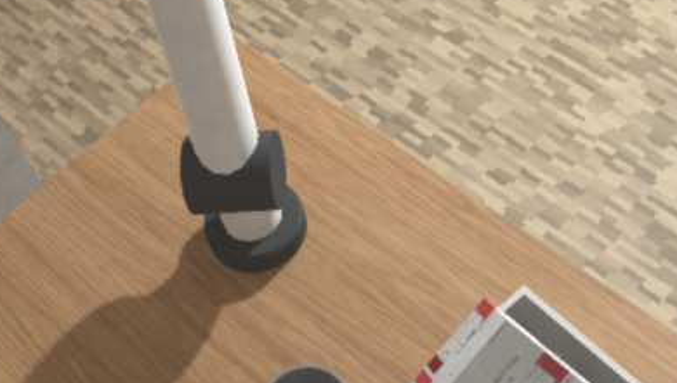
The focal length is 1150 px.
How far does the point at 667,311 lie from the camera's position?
2270 millimetres

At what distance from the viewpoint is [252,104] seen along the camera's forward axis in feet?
4.928

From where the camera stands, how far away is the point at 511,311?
3.931 feet

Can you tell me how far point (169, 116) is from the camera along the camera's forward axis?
1.512 m

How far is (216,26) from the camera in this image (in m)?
1.129

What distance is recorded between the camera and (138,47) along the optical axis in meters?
2.921

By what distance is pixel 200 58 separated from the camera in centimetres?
113.9

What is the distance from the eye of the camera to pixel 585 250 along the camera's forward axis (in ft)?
7.813

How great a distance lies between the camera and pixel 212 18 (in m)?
1.121
